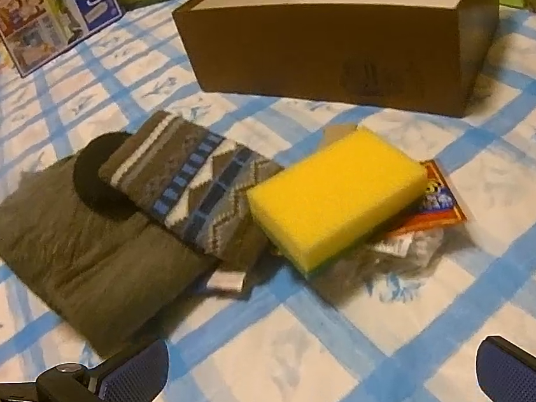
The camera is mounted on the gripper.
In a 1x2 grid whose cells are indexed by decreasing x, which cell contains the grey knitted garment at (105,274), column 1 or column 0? column 1
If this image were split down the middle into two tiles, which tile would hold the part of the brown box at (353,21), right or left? right
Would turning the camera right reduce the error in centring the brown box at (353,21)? yes
